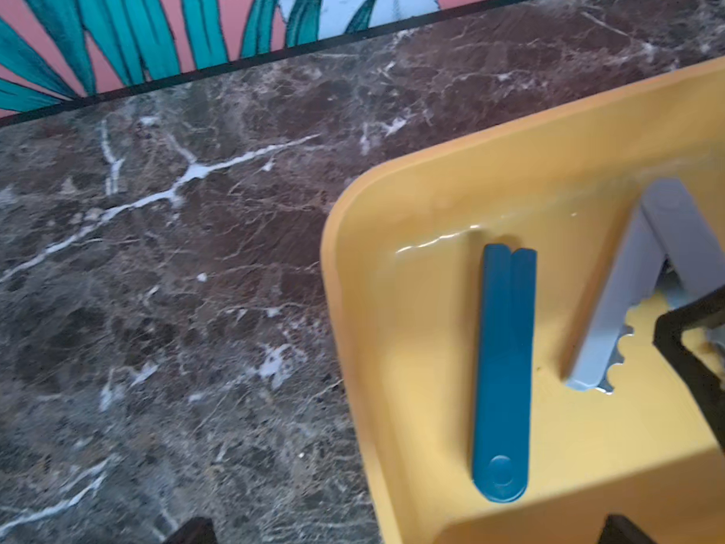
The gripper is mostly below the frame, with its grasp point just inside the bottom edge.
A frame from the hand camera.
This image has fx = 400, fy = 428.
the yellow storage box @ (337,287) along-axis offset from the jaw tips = 12.5 centimetres
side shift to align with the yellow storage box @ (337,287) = Left: 3.4 centimetres
